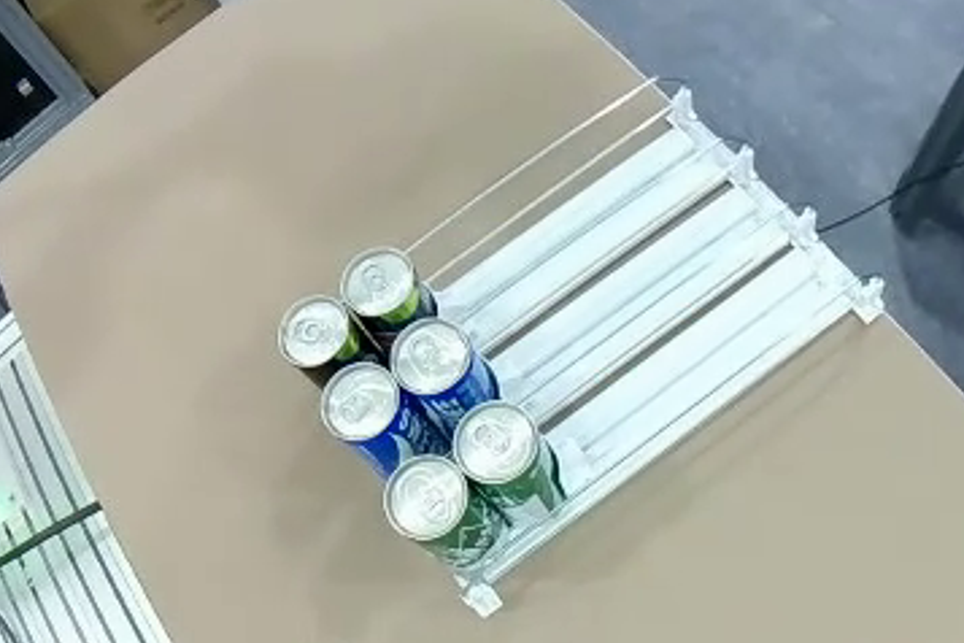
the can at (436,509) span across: 5cm
